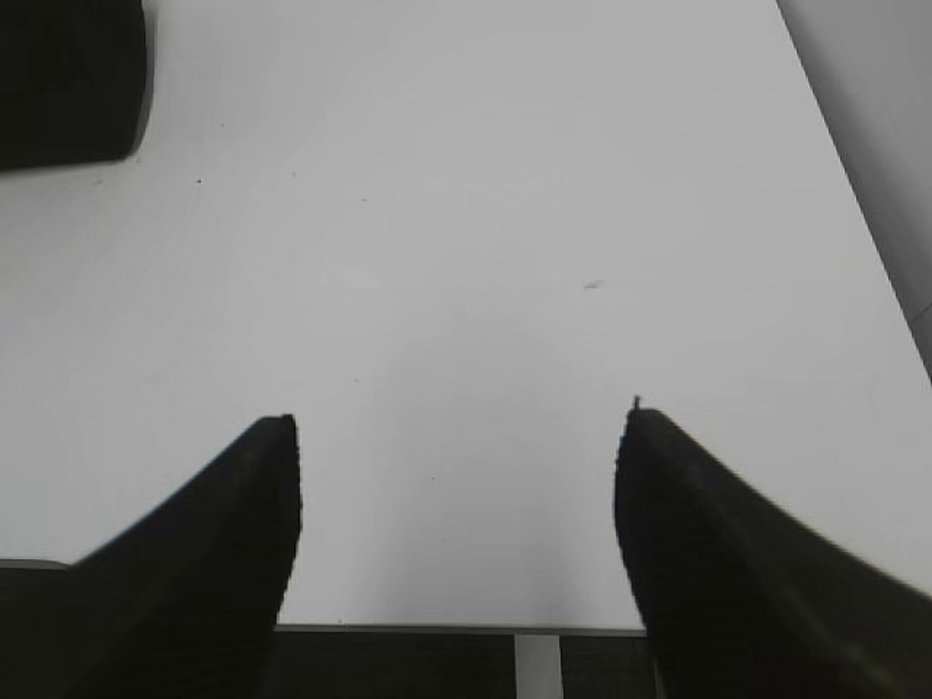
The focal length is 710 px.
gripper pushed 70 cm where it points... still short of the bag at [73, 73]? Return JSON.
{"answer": false}

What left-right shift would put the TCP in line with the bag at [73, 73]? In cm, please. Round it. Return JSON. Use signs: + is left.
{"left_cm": 19}

